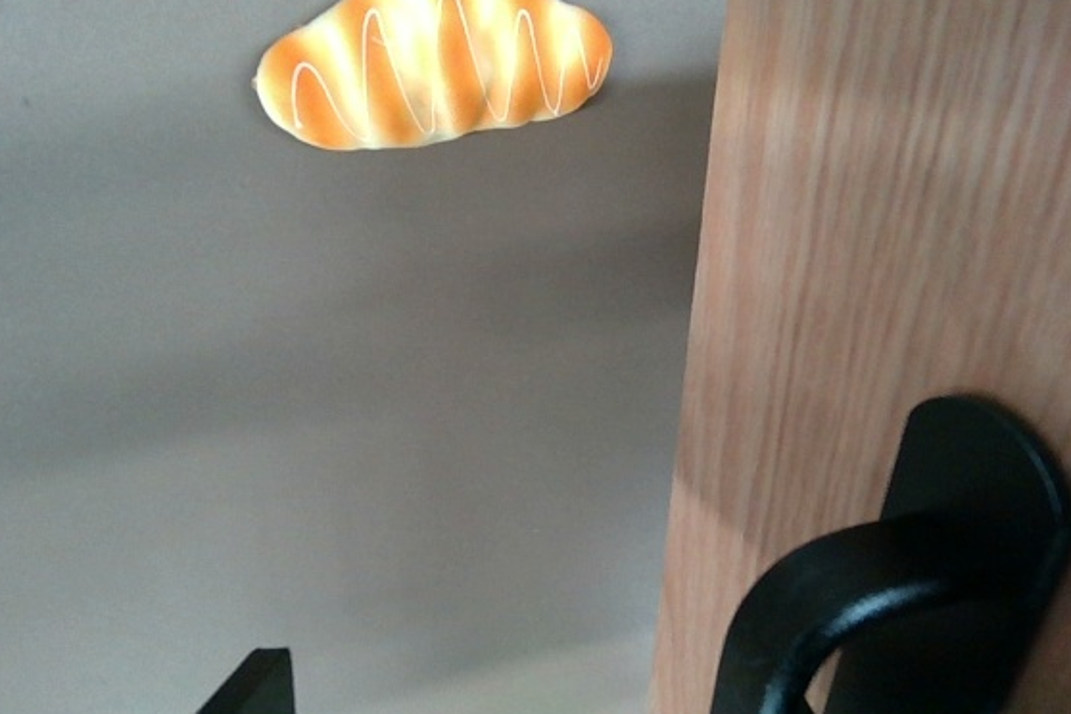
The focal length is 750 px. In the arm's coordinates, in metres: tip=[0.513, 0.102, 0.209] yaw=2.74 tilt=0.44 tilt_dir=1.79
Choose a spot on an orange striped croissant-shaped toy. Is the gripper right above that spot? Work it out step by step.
Orange striped croissant-shaped toy: pixel (430, 56)
Spot straight below the gripper: (410, 277)
Gap right in the picture ≈ 0.014 m
Gap up in the picture ≈ 0.096 m
Picture right, in the arm's axes = (cos(yaw), sin(yaw)) = (cos(2.74), sin(2.74)) = (-0.920, 0.391)
Picture up, in the arm's axes = (-sin(yaw), cos(yaw)) = (-0.391, -0.920)
Move = gap right * picture right + gap up * picture up = 0.014 * (-0.920, 0.391) + 0.096 * (-0.391, -0.920) = (-0.050, -0.083) m
Target = tip + move = (0.513, 0.102) + (-0.050, -0.083) = (0.463, 0.019) m
Length of the move = sqrt((-0.050)^2 + (-0.083)^2) = 0.097 m
Lined up (within 0.02 m)? 0.097 >= 0.02, so no
